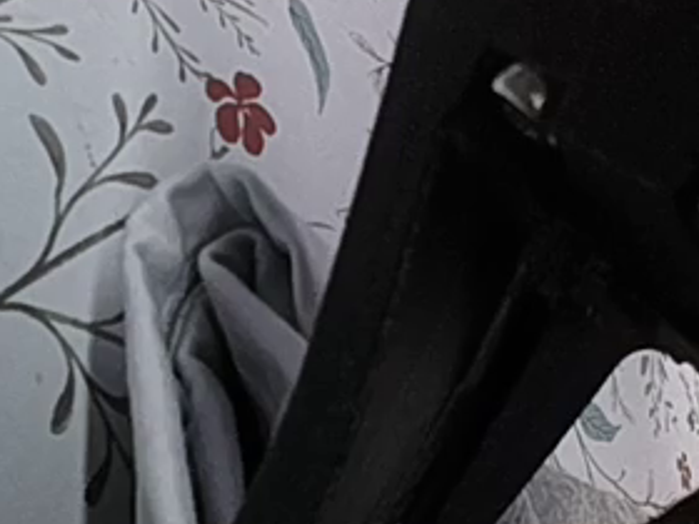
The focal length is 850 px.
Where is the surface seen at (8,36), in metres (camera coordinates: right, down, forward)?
(-0.054, -0.037, 0.127)

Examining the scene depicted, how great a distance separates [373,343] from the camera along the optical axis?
6.5cm

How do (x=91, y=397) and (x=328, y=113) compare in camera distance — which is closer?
(x=91, y=397)

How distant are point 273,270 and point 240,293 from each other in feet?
0.042

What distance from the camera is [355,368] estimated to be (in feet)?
0.215

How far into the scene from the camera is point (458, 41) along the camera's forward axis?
0.065 metres

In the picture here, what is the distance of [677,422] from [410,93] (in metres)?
0.305

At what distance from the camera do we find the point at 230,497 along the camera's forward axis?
0.108 metres

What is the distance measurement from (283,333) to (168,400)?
0.021 m

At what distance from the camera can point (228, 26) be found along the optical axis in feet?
0.570

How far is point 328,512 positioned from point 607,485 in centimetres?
21.4

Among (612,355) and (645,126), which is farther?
(612,355)

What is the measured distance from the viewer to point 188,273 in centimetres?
13.1

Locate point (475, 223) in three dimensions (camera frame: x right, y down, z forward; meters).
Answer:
(0.010, -0.003, 0.070)

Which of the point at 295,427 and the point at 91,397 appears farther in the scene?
the point at 91,397

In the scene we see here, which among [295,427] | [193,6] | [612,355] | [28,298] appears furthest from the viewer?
[193,6]

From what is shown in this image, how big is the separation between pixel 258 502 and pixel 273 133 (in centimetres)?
11.5

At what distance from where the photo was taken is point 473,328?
73 millimetres

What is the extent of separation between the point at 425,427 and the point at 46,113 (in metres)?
0.087

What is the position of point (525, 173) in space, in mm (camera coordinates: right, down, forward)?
(15, -7, 69)

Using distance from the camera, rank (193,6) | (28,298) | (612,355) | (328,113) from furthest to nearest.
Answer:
1. (328,113)
2. (193,6)
3. (28,298)
4. (612,355)

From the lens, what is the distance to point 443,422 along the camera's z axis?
0.073 metres

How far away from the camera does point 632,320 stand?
0.085 metres
